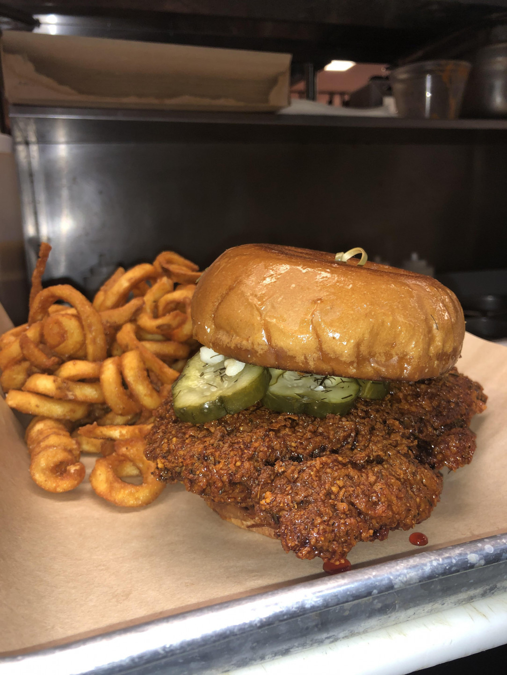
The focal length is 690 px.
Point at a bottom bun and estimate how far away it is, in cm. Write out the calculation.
Position in the image: (241, 518)
Edge pixels: (206, 500), (277, 536)
Size in the image = sqrt((277 - 206)^2 + (536 - 500)^2) = 80 px
Actual size: about 3.5 cm
Distance from the camera = focal length * actual size / size in the image = 690 * 3.5 / 80 = 30.2 cm
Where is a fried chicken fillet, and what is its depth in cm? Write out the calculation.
Position in the image: (328, 464)
Edge pixels: (157, 477), (474, 447)
Size in the image = sqrt((474 - 157)^2 + (477 - 447)^2) = 318 px
Actual size: about 12.6 cm
Distance from the camera = focal length * actual size / size in the image = 690 * 12.6 / 318 = 27.3 cm
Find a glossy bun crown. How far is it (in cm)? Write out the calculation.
Position in the image: (326, 315)
Edge pixels: (194, 296), (464, 335)
Size in the image = sqrt((464 - 194)^2 + (335 - 296)^2) = 273 px
Actual size: about 10.8 cm
Distance from the camera = focal length * actual size / size in the image = 690 * 10.8 / 273 = 27.3 cm
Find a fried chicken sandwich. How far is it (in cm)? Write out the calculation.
Position in the image: (317, 398)
Edge pixels: (149, 438), (479, 385)
Size in the image = sqrt((479 - 149)^2 + (438 - 385)^2) = 334 px
Actual size: about 13.4 cm
Distance from the camera = focal length * actual size / size in the image = 690 * 13.4 / 334 = 27.7 cm
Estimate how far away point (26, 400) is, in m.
0.351
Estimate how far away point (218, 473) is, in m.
0.269
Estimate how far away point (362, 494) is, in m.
0.257
